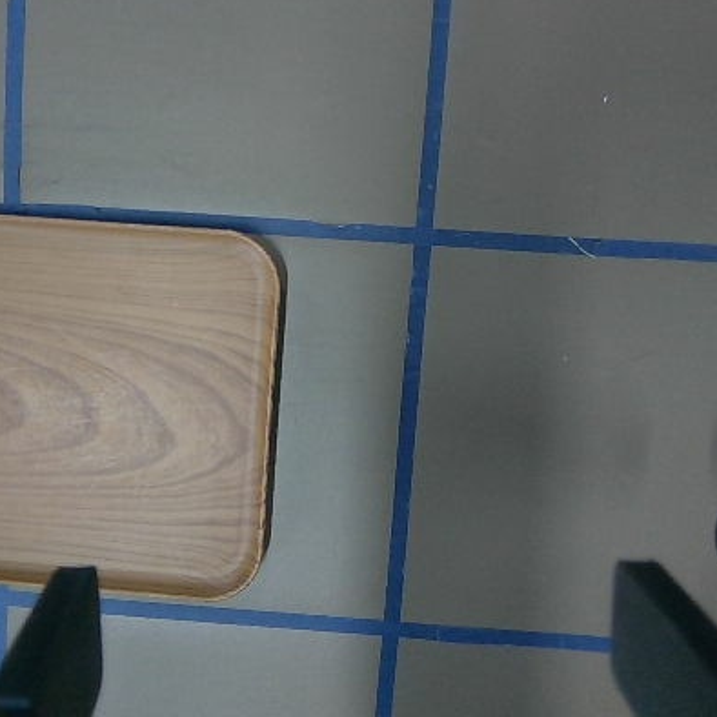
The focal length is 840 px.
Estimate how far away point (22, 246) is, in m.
0.50
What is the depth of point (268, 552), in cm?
51.4
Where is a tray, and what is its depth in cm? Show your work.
Pixel: (2, 397)
Endpoints: (0, 580), (26, 217)
Size in the image = sqrt((26 - 0)^2 + (580 - 217)^2) = 364 px
True size: about 22.5 cm
Depth = focal length * true size / size in the image = 840 * 22.5 / 364 = 51.9 cm
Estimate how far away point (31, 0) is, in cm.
48.7
